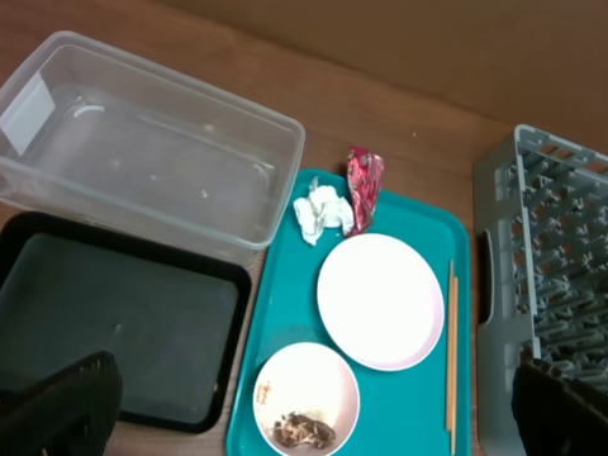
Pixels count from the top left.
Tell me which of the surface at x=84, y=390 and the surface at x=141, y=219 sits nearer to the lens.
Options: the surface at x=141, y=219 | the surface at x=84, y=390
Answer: the surface at x=84, y=390
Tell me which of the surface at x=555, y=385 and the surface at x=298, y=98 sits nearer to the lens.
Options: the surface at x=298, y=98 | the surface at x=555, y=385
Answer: the surface at x=555, y=385
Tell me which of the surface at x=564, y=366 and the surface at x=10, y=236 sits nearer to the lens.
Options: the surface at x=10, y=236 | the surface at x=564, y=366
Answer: the surface at x=10, y=236
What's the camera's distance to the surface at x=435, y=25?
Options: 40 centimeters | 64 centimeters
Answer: 64 centimeters
